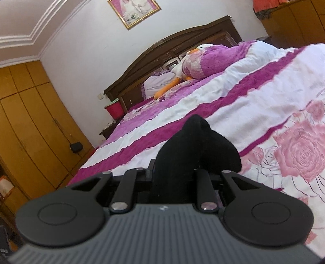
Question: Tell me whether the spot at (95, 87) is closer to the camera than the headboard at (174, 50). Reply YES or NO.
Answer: NO.

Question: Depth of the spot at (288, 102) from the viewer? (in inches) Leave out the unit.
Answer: 9

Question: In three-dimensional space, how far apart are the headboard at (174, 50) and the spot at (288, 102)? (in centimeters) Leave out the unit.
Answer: 187

